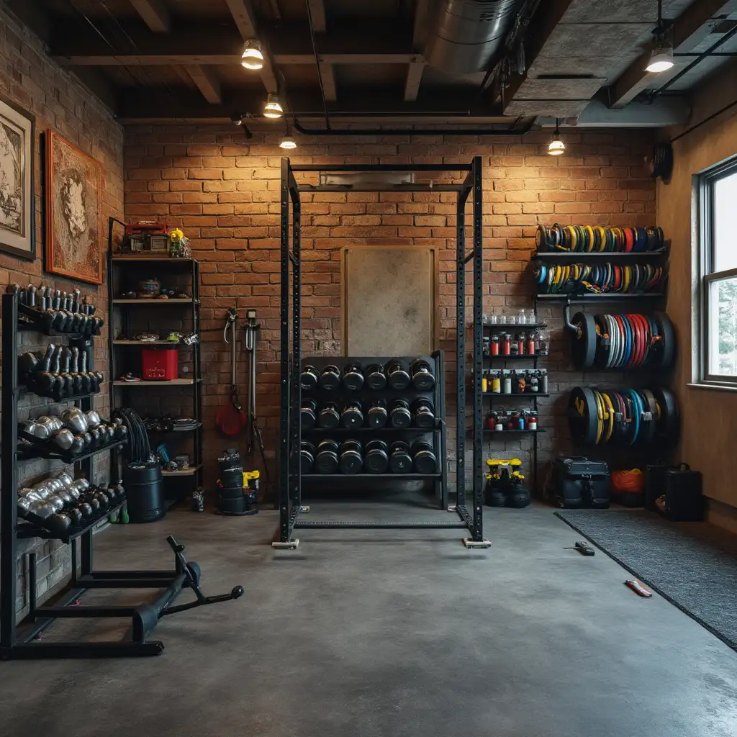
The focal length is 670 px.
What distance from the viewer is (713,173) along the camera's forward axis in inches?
218

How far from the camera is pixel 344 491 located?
6.45 m

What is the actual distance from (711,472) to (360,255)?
3.58 meters

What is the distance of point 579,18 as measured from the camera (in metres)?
3.75

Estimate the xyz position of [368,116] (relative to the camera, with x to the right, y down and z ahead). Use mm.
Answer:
(-3, -2304, 6102)

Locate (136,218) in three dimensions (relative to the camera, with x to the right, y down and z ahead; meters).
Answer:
(-2.22, -1.44, 6.37)

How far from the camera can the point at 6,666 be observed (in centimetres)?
296

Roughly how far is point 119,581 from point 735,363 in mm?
4703

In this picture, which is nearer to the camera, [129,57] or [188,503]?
[129,57]

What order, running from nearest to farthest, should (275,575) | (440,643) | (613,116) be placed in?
(440,643) → (275,575) → (613,116)

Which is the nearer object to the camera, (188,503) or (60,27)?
(60,27)

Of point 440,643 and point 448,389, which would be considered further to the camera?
point 448,389

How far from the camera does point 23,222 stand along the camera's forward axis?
4.13 metres

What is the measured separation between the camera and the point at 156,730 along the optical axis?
2.40m

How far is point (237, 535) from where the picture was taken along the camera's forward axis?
16.8 ft

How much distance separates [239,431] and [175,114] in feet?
9.70

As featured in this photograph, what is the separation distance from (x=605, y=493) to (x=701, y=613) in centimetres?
249

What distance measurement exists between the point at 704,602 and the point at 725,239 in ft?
10.4

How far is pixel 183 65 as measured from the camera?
512cm

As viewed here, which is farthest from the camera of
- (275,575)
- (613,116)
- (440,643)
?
(613,116)

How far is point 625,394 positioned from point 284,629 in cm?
405

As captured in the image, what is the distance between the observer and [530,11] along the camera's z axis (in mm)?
4066

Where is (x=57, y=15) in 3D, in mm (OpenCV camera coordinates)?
(-2187, -2480, 4680)
